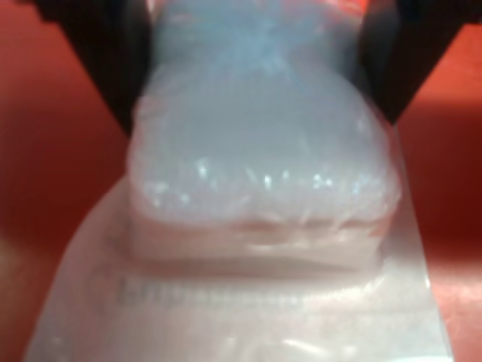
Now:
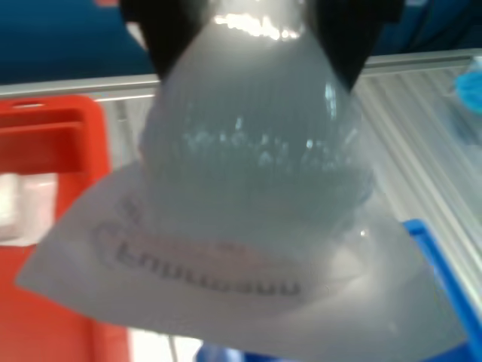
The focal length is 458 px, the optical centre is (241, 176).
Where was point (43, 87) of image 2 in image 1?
out of view
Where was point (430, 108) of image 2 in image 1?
out of view
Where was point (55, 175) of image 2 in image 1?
out of view
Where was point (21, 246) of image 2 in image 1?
out of view
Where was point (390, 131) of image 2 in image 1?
out of view
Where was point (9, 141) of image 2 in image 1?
out of view
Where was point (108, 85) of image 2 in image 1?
out of view
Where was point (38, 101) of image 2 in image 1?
out of view
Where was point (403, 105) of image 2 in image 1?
out of view
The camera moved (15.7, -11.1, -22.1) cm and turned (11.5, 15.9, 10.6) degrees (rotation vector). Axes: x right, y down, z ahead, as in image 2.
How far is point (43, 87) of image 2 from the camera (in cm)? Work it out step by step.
In image 1: out of view, so can't triangulate
Estimated depth: about 49.2 cm
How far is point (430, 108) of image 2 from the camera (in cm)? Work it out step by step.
In image 1: out of view, so can't triangulate
Estimated depth: about 57.5 cm
